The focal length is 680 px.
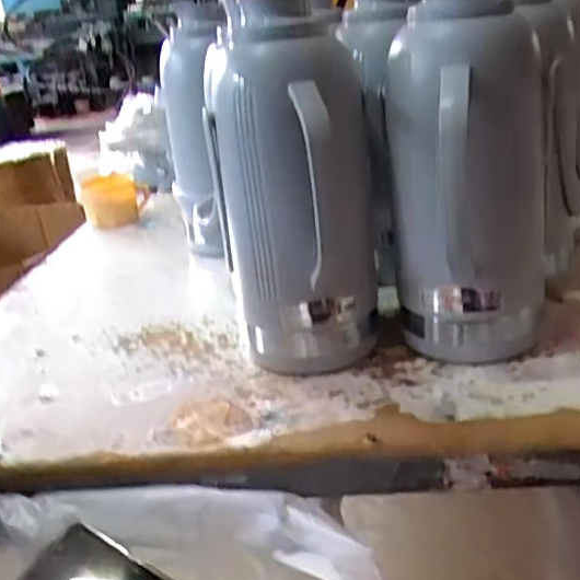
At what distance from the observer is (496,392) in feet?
2.234

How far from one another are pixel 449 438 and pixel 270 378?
0.696 ft

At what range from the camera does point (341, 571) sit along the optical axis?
21.81 inches

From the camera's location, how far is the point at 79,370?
0.821 metres

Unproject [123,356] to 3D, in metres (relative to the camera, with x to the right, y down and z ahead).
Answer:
(-0.206, 0.082, 0.850)

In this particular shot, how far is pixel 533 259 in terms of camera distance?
2.735 feet

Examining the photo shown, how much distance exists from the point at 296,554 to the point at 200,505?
0.318 ft

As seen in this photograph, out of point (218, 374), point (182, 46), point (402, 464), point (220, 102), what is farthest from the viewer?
point (182, 46)

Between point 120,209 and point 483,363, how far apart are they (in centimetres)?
88.5

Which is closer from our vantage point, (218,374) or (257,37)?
(257,37)

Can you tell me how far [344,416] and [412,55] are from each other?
1.199 ft

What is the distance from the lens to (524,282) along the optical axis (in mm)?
837

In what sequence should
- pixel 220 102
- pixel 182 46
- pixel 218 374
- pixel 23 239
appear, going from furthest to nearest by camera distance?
pixel 23 239 → pixel 182 46 → pixel 218 374 → pixel 220 102

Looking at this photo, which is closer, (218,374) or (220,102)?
(220,102)

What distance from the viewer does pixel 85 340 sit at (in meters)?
0.905

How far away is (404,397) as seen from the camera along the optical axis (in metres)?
0.692

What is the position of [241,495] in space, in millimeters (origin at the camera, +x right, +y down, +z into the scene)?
(-44, 187, 624)

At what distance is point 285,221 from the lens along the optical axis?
0.694 m

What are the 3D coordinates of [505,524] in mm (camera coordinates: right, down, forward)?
(268, 293, 849)

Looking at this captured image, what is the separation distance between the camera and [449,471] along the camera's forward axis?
0.619 metres

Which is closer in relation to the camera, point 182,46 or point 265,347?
point 265,347

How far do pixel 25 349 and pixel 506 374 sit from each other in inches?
23.66

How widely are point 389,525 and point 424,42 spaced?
22.93 inches
